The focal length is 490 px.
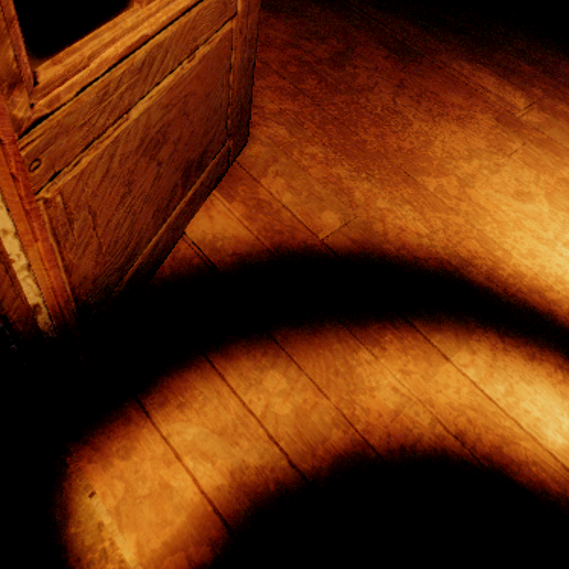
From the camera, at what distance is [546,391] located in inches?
76.1

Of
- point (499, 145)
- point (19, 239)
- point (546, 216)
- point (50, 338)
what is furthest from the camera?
point (499, 145)

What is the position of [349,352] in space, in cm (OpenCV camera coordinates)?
(26, 25, 195)

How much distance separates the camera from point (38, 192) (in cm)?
116

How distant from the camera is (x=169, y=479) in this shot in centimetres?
165

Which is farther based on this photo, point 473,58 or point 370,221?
point 473,58

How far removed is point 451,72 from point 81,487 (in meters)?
3.34

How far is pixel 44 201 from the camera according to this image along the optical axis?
1195 millimetres

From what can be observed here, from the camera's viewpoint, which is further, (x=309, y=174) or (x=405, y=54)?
(x=405, y=54)

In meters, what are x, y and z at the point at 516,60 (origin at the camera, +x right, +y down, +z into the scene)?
(1.96, -1.89, 3.65)

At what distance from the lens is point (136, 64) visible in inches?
51.0

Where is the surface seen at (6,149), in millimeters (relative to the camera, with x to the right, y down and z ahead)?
(-503, -255, 948)

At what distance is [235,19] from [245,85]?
0.41 meters

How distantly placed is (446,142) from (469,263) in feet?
3.18

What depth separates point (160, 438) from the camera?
67.3 inches

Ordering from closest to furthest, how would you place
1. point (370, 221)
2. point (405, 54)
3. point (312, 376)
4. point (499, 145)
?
point (312, 376) < point (370, 221) < point (499, 145) < point (405, 54)

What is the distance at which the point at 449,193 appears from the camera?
2554mm

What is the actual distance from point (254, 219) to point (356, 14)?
2.51 m

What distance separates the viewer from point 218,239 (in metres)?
2.17

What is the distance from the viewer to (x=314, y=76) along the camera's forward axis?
3.06 m

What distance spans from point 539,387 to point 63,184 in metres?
1.84

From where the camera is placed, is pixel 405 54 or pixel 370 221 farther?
pixel 405 54

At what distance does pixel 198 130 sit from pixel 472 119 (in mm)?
2028
